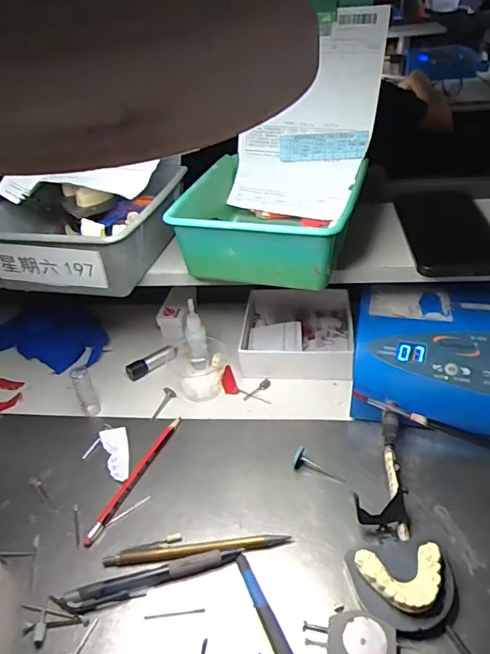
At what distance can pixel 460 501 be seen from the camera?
408mm

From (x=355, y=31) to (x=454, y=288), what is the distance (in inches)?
11.06

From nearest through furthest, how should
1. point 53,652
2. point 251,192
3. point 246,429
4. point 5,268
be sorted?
point 53,652, point 5,268, point 246,429, point 251,192

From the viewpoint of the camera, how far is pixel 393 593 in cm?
33.6

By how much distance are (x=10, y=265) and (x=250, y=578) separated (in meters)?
0.33

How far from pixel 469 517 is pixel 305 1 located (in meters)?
0.38

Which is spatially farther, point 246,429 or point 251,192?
point 251,192

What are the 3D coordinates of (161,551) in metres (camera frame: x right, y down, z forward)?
(-0.066, 0.175, 0.386)

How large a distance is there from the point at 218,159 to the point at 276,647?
1.494 ft

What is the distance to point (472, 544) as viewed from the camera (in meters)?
0.38

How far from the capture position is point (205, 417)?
0.51m

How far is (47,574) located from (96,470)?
9.6 cm

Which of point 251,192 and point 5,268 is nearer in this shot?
point 5,268

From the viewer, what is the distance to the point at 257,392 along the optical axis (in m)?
0.54

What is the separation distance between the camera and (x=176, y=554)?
0.38 m

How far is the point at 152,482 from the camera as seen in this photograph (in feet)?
1.46

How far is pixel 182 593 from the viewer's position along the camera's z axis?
36.7 centimetres

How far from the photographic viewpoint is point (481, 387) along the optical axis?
452 millimetres

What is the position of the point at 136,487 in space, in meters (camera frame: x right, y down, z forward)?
(-0.097, 0.143, 0.441)

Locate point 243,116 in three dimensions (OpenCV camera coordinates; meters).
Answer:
(-0.001, -0.081, 0.190)

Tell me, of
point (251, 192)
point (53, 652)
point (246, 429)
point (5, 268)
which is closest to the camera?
point (53, 652)

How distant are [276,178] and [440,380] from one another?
0.910 feet

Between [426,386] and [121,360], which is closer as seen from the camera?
[426,386]
